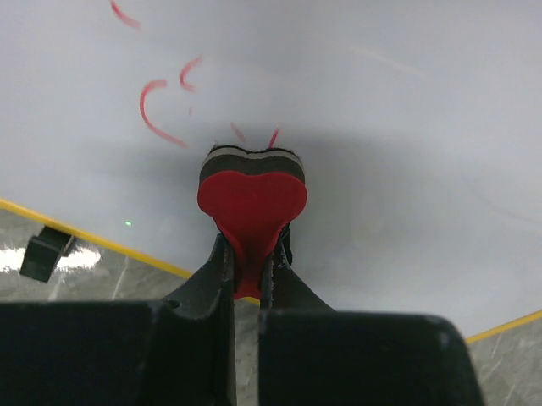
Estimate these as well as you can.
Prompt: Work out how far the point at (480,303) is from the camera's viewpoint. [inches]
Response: Roughly 7.2 in.

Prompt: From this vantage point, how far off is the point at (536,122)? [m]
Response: It's 0.122 m away.

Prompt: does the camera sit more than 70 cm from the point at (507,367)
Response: No.

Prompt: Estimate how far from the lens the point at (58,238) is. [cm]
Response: It's 15.9 cm away.

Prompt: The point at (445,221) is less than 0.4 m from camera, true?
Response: Yes.

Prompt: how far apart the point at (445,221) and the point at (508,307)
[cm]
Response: About 7.9 cm apart.

